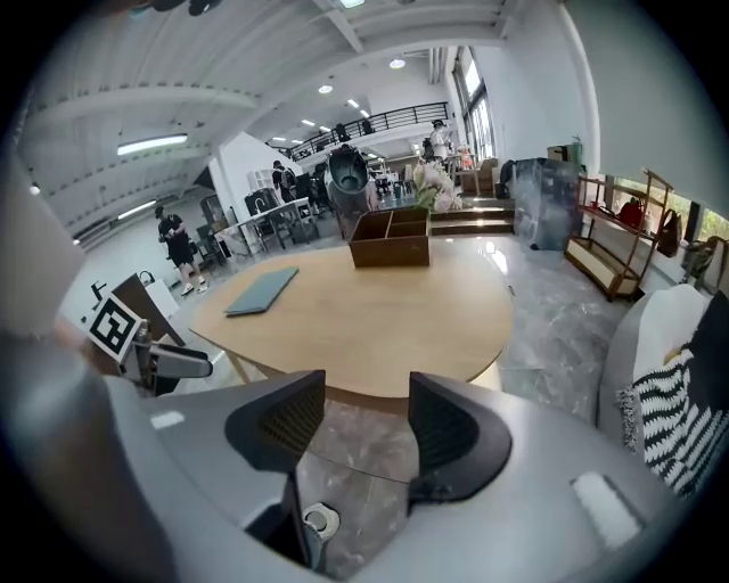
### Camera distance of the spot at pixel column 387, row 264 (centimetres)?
It's 40.5cm away.

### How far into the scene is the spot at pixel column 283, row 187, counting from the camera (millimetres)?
Around 3457mm.

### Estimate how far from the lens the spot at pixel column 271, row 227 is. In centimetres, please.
Estimated at 337.2cm.

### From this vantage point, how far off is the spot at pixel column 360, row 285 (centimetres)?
The spot at pixel column 360, row 285 sits about 36.1cm away.

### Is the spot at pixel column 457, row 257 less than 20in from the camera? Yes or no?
Yes

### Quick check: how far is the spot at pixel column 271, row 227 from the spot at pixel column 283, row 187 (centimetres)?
Somewhere around 104.3cm.

